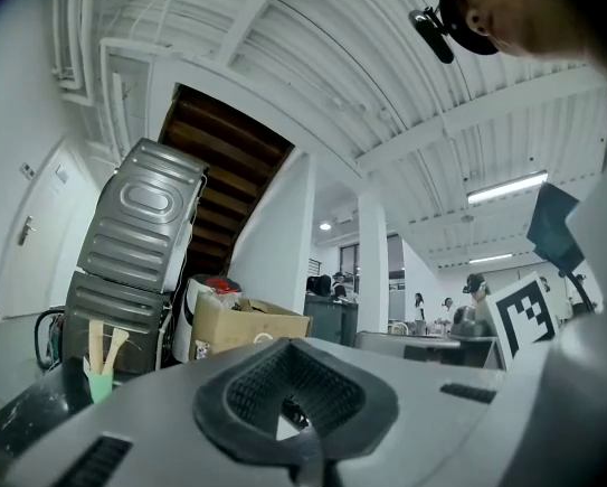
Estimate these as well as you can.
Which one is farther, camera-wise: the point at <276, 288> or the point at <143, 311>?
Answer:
The point at <276, 288>.
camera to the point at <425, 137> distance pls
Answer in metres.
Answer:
1.34 m.
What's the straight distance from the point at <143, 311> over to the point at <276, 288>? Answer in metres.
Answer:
0.94 m.
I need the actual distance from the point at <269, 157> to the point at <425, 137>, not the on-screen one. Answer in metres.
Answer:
1.60 m.
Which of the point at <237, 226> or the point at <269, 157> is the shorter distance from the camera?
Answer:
The point at <269, 157>.
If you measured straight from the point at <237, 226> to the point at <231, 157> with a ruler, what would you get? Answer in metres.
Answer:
0.91 m.
